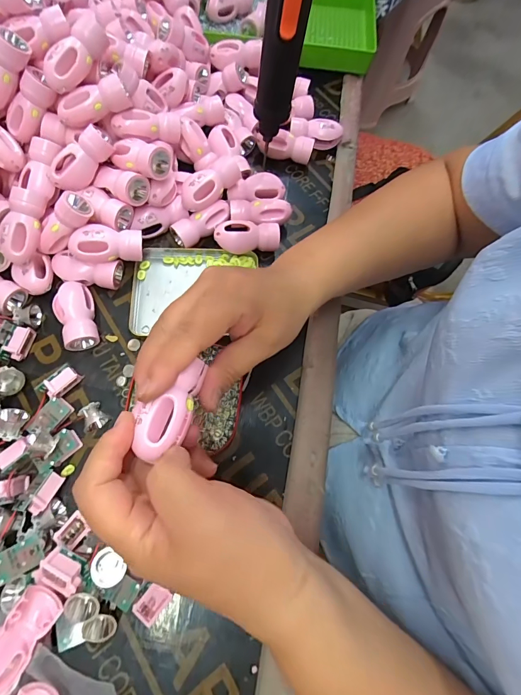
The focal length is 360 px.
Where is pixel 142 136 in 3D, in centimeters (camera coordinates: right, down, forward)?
(-11.9, -21.3, 33.1)

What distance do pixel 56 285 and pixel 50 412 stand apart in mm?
129

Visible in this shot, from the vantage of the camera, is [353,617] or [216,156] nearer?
[353,617]

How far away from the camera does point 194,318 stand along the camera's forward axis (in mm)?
217

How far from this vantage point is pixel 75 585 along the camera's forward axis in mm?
254

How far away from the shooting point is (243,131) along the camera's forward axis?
0.401 m

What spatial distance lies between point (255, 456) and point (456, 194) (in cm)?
29.1

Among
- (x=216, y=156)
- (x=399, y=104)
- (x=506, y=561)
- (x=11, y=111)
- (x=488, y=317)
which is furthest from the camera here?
(x=399, y=104)

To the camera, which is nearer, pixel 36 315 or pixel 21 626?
pixel 21 626

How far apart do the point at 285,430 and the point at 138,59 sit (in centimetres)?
39.1

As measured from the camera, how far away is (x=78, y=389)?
1.065 ft

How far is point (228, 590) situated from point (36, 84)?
1.331 ft

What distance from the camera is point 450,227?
32.9 cm

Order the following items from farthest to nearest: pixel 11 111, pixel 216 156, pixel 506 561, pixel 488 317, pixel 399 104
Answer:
pixel 399 104 > pixel 216 156 > pixel 11 111 > pixel 488 317 > pixel 506 561

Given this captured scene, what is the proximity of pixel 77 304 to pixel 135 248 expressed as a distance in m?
0.075

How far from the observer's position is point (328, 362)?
0.353 m

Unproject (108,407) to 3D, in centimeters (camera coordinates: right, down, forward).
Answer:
(-14.0, 5.1, 32.6)

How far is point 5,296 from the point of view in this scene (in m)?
0.314

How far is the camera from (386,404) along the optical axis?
357 mm

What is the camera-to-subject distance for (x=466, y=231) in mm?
347

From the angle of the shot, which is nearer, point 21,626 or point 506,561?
point 506,561

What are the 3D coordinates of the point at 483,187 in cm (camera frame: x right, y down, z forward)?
(17.5, -13.0, 29.0)

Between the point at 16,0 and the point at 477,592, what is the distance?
53.5 cm
